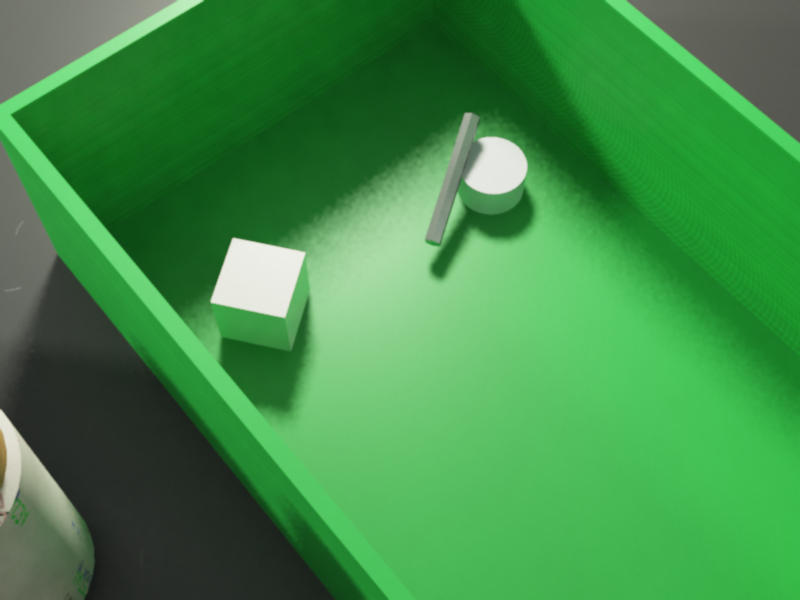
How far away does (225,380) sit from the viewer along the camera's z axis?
0.451 m

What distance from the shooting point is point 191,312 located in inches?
23.52

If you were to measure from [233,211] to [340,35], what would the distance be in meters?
0.112

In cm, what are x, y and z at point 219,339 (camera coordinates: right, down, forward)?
(-9.1, 2.0, 59.0)

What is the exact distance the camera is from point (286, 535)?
53.8 centimetres

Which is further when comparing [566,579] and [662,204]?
[662,204]

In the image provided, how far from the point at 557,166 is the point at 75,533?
315 millimetres

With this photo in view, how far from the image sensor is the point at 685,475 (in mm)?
556

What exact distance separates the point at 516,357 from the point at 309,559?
0.146m

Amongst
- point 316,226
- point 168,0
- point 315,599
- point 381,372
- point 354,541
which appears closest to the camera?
point 354,541

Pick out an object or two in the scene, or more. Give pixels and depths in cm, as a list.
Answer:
- cap [493, 176]: 61.3 cm

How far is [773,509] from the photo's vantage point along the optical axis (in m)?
0.548

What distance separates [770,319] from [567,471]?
0.431 feet

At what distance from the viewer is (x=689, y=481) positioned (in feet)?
1.820

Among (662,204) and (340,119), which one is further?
(340,119)

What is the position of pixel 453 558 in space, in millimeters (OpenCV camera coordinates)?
(24, 118, 537)

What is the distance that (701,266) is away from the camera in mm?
610

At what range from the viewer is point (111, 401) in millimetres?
577
